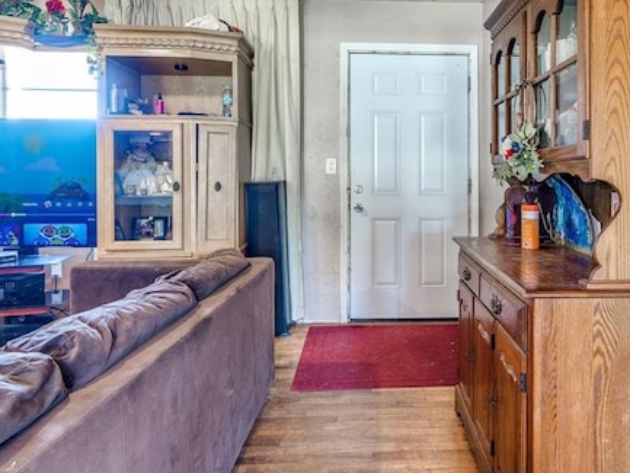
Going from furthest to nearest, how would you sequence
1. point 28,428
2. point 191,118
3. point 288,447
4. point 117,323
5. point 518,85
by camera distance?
point 191,118
point 288,447
point 518,85
point 117,323
point 28,428

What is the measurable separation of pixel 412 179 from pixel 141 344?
2585 mm

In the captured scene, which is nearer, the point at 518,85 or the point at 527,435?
the point at 527,435

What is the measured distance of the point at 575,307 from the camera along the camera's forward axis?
114 centimetres

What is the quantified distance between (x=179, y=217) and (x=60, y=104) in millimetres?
1413

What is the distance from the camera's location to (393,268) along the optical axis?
3.52 metres

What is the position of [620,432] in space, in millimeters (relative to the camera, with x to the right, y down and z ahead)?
(793, 510, 1149)

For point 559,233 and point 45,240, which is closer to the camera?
point 559,233

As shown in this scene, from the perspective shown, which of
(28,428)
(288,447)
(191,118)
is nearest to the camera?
(28,428)

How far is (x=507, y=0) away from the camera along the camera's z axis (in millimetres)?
1732

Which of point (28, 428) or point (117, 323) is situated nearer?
point (28, 428)

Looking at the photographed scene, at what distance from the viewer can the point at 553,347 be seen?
114 centimetres

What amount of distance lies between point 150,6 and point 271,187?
5.12 feet

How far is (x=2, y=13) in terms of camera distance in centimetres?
300

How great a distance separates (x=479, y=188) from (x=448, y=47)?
1.09 meters

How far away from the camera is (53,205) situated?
3.20m

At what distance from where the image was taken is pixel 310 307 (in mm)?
3620

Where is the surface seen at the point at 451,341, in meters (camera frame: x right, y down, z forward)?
(0.93, 0.70, 3.10)

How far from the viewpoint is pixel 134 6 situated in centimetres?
334

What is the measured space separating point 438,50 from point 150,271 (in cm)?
249

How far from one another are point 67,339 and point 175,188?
215cm

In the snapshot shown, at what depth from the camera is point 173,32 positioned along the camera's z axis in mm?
2975

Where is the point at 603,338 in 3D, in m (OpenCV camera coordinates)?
(0.75, 0.26, 1.13)
